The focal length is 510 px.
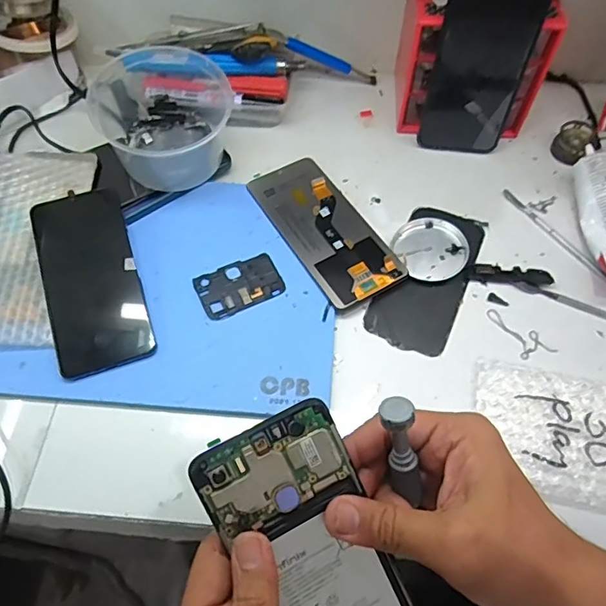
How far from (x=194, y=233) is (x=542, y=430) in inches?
12.74

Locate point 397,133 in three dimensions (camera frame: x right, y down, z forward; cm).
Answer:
(9.9, -17.7, 53.7)

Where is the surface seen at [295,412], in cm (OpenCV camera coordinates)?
(-0.4, 5.5, 25.8)

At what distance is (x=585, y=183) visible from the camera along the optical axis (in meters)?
0.47

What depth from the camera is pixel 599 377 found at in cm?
39.4

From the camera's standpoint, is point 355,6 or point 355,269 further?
point 355,6

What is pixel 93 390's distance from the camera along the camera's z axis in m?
0.38

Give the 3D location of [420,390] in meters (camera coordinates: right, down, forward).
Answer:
(0.090, 0.067, 0.396)

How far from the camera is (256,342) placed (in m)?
0.41

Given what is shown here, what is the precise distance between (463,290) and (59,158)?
37.8 cm

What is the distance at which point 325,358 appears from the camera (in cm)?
40.2

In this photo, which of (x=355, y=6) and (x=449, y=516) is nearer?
(x=449, y=516)

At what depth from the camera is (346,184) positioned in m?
0.50

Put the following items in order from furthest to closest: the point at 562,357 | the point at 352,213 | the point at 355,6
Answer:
1. the point at 355,6
2. the point at 352,213
3. the point at 562,357

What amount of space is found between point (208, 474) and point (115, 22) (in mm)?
518

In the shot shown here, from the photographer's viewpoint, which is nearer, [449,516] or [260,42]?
[449,516]

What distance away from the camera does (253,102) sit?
0.52m

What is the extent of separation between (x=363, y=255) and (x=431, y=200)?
0.10 meters

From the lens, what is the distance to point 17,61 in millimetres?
524

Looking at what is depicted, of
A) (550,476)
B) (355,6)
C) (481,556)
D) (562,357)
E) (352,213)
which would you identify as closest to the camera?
(481,556)

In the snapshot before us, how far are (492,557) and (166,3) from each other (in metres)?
0.58

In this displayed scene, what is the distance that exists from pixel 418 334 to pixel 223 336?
0.517ft

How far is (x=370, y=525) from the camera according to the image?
0.25 m
